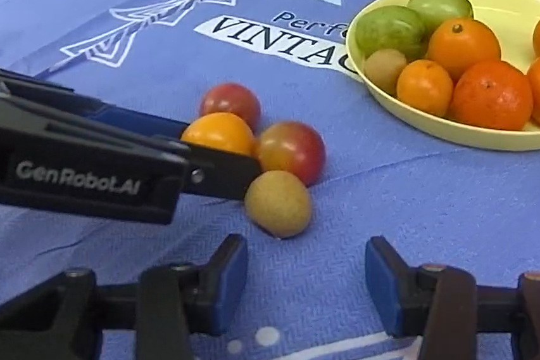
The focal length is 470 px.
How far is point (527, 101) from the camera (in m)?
0.21
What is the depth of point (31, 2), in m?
0.48
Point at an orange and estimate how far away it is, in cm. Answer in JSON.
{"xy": [490, 92], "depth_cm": 21.7}
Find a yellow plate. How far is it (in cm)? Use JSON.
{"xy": [508, 9], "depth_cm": 33.5}
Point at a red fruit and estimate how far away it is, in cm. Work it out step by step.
Pixel: (290, 146)
Edge pixels: (259, 139), (325, 161)
Size in pixels = √((325 − 259)² + (161 − 139)²) = 70 px
True size ≈ 3.0 cm
Distance from the camera = focal length × true size ÷ size in pixels = 470 × 3.0 ÷ 70 = 20.1 cm
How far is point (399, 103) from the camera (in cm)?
23.6
